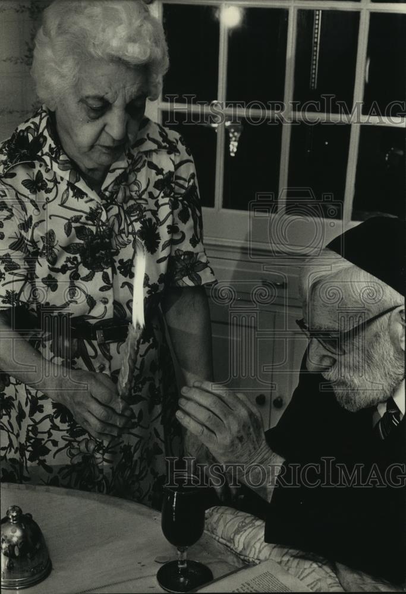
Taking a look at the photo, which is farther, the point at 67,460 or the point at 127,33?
the point at 67,460

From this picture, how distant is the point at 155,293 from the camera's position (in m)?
1.48

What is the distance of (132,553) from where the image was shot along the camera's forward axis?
1398mm

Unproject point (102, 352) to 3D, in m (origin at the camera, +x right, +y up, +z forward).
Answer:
(-0.23, -0.13, 1.45)

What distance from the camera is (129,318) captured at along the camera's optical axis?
1.47 metres

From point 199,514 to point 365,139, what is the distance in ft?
2.84

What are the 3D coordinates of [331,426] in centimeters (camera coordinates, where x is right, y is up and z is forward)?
(29, -29, 143)

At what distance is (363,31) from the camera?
1.34m

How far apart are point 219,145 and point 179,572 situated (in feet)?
3.04

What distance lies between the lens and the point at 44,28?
1325 mm

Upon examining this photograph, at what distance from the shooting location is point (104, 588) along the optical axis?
4.30 ft

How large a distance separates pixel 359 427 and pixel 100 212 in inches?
29.3

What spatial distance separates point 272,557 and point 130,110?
3.40ft

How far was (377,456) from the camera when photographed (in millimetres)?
1408

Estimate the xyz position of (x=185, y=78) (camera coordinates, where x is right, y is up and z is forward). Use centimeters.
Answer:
(-4, 48, 141)

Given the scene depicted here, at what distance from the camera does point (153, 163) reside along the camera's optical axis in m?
1.45

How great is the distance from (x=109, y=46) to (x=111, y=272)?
1.56 feet

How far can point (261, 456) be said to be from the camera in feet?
4.81

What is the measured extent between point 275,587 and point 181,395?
0.46m
